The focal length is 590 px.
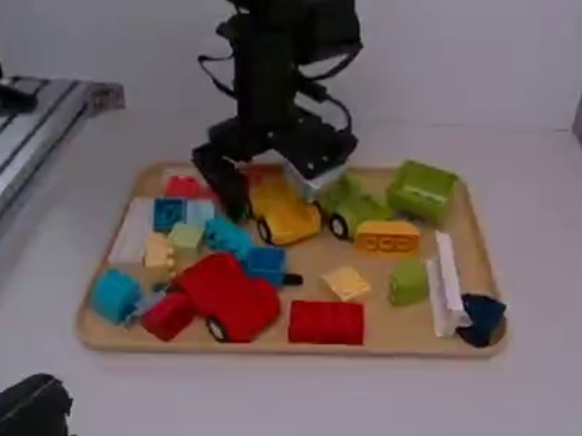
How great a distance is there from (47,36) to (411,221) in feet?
1.73

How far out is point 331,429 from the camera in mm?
458

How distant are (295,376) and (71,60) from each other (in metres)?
0.54

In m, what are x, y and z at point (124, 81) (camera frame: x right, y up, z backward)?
(-0.224, 0.185, -0.813)

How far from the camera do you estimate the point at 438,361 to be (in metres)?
0.50

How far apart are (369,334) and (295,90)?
0.24m

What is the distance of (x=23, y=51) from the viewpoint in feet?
2.62

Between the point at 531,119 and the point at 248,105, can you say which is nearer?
the point at 248,105

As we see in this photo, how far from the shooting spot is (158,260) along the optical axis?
1.820 feet

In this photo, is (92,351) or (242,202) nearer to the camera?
(92,351)

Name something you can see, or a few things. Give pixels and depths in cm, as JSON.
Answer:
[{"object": "red brick", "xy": [325, 322], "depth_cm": 50.8}, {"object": "pale yellow brick", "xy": [348, 281], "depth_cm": 54.7}, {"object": "wooden tray", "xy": [272, 348], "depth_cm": 50.6}, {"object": "orange-yellow brick", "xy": [388, 238], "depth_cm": 58.4}]

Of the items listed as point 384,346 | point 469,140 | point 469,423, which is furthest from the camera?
point 469,140

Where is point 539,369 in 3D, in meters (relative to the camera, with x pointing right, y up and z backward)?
(0.214, -0.130, -0.495)

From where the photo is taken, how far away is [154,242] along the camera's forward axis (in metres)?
0.57

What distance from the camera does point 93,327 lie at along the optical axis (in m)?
0.53

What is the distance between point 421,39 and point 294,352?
0.44 meters

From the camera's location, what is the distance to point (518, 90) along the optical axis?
766 millimetres

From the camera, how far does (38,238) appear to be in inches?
24.72
